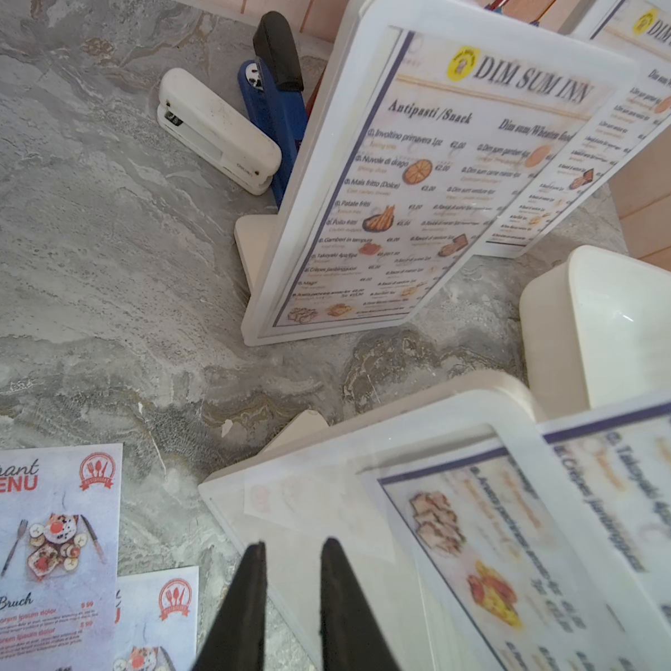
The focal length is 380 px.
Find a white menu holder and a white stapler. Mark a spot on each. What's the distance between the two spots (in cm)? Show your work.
White menu holder: at (390, 206), depth ≈ 20.6 cm
White stapler: at (200, 119), depth ≈ 29.1 cm
Offset across the image ≈ 15.5 cm
Depth offset = 29.1 - 20.6 = 8.5 cm
Total distance = √(offset across the image² + depth offset²) = √(15.5² + 8.5²) = 17.7 cm
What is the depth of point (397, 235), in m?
0.230
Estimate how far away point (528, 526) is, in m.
0.097
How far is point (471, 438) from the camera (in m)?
0.100
